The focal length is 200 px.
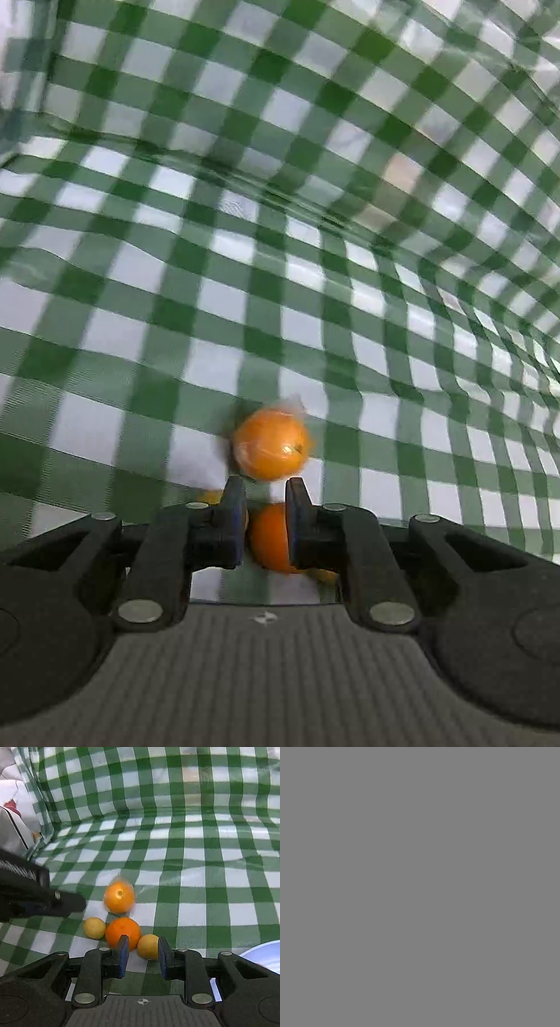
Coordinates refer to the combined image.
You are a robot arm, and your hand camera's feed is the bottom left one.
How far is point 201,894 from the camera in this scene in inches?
9.48

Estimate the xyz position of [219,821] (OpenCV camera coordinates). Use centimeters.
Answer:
(15.0, -12.5, 34.2)

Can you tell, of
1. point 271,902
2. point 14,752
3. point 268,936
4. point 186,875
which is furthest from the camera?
point 14,752

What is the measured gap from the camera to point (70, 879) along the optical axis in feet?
1.00

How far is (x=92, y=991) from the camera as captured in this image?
60 mm

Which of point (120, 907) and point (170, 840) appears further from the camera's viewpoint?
point (170, 840)

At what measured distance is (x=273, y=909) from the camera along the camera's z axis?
199 millimetres

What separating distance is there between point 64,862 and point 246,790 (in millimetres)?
386

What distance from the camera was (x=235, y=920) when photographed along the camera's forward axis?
204 millimetres

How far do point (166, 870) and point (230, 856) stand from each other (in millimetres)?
104

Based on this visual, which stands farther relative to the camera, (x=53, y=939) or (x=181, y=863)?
(x=181, y=863)

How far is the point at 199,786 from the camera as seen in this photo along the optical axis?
34.9 centimetres

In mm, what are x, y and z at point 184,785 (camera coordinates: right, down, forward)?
(89, -206, 356)

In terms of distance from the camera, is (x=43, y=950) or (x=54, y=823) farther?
(x=54, y=823)

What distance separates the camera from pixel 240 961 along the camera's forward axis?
7.8 cm

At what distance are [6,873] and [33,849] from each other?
36.8 cm

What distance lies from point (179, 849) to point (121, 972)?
10.01 inches

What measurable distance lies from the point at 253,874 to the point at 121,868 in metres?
0.20

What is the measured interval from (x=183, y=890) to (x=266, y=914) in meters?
0.11

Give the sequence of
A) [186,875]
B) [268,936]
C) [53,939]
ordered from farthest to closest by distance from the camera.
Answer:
[186,875], [53,939], [268,936]

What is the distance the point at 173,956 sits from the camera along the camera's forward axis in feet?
0.33

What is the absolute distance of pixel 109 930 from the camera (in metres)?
0.21

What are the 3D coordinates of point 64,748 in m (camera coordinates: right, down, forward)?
(-0.169, -0.311, 0.341)
